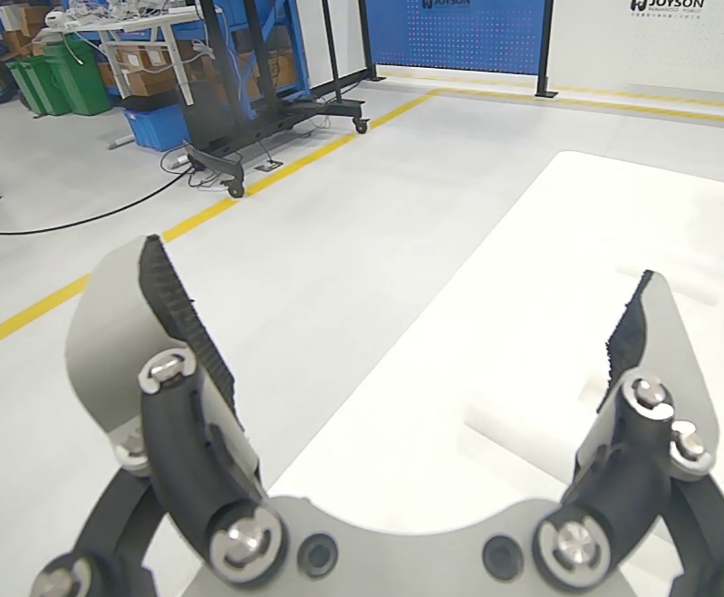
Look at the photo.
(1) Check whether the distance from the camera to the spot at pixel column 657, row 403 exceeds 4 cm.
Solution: yes
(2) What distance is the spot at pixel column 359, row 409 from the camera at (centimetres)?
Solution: 37.7 cm or so.
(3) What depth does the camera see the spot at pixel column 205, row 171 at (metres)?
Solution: About 2.454 m from the camera.
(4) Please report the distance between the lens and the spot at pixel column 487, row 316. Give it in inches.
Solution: 17.4 in.
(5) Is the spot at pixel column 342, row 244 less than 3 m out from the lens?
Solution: yes
